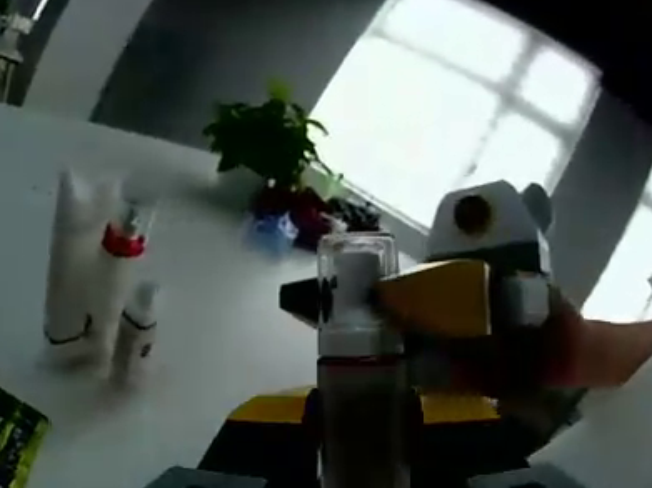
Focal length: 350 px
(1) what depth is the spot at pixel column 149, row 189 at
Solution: Its depth is about 30.1in.
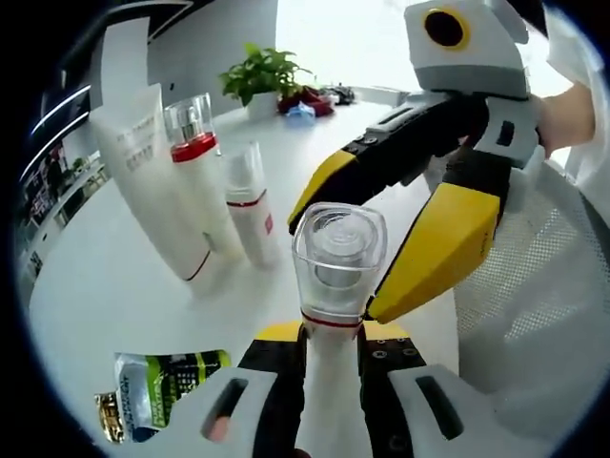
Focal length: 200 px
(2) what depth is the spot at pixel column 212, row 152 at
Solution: Its depth is about 5.3in.
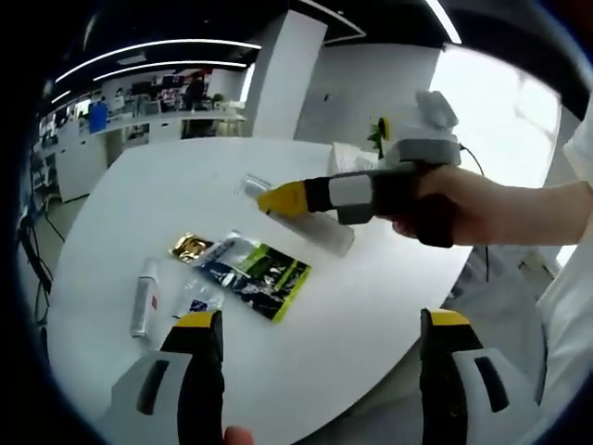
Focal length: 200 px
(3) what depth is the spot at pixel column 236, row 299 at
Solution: Its depth is about 9.0in.
